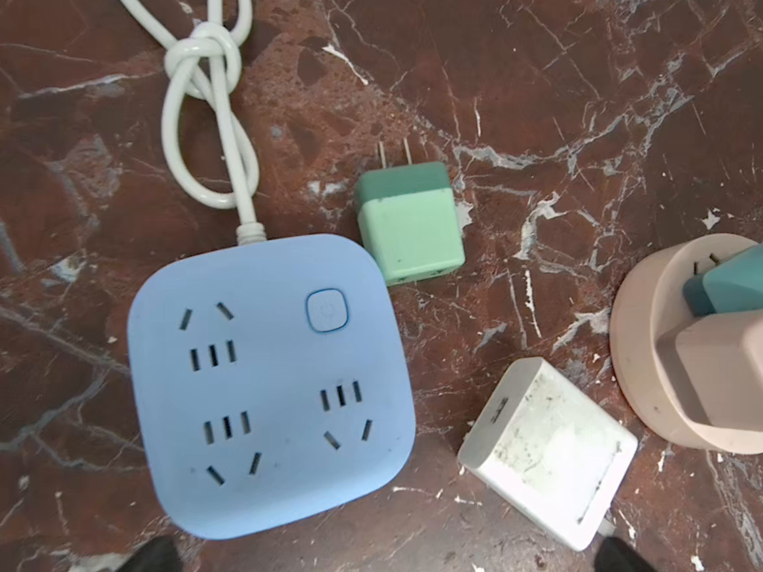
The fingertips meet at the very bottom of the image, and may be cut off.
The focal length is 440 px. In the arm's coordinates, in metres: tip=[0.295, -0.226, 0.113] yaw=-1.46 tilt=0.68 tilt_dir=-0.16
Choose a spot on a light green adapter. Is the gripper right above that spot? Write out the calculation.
Light green adapter: pixel (406, 210)
Going straight down, the gripper lands at: (347, 497)
Offset right in the image: about 0.025 m
Offset up in the image: about 0.108 m
Image right, in the arm's axes = (cos(yaw), sin(yaw)) = (cos(-1.46), sin(-1.46)) = (0.111, -0.994)
Image up, in the arm's axes = (-sin(yaw), cos(yaw)) = (0.994, 0.111)
Move = offset right * image right + offset up * image up = 0.025 * (0.111, -0.994) + 0.108 * (0.994, 0.111) = (0.110, -0.013) m
Target = tip + move = (0.295, -0.226) + (0.110, -0.013) = (0.405, -0.239) m
Length of the move = sqrt(0.110^2 + (-0.013)^2) = 0.111 m
Lined up (within 0.02 m)? 0.111 >= 0.02, so no
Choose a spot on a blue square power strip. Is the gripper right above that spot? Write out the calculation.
Blue square power strip: pixel (267, 355)
Going straight down, the gripper lands at: (347, 497)
Offset right in the image: about -0.031 m
Offset up in the image: about 0.050 m
Image right, in the arm's axes = (cos(yaw), sin(yaw)) = (cos(-1.46), sin(-1.46)) = (0.111, -0.994)
Image up, in the arm's axes = (-sin(yaw), cos(yaw)) = (0.994, 0.111)
Move = offset right * image right + offset up * image up = -0.031 * (0.111, -0.994) + 0.050 * (0.994, 0.111) = (0.046, 0.036) m
Target = tip + move = (0.295, -0.226) + (0.046, 0.036) = (0.341, -0.190) m
Length of the move = sqrt(0.046^2 + 0.036^2) = 0.058 m
Lined up (within 0.02 m)? 0.058 >= 0.02, so no
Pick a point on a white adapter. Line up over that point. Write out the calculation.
White adapter: pixel (546, 447)
Going straight down, the gripper lands at: (347, 497)
Offset right in the image: about 0.083 m
Offset up in the image: about 0.015 m
Image right, in the arm's axes = (cos(yaw), sin(yaw)) = (cos(-1.46), sin(-1.46)) = (0.111, -0.994)
Image up, in the arm's axes = (-sin(yaw), cos(yaw)) = (0.994, 0.111)
Move = offset right * image right + offset up * image up = 0.083 * (0.111, -0.994) + 0.015 * (0.994, 0.111) = (0.024, -0.081) m
Target = tip + move = (0.295, -0.226) + (0.024, -0.081) = (0.319, -0.307) m
Length of the move = sqrt(0.024^2 + (-0.081)^2) = 0.084 m
Lined up already (within 0.02 m)? 0.084 >= 0.02, so no
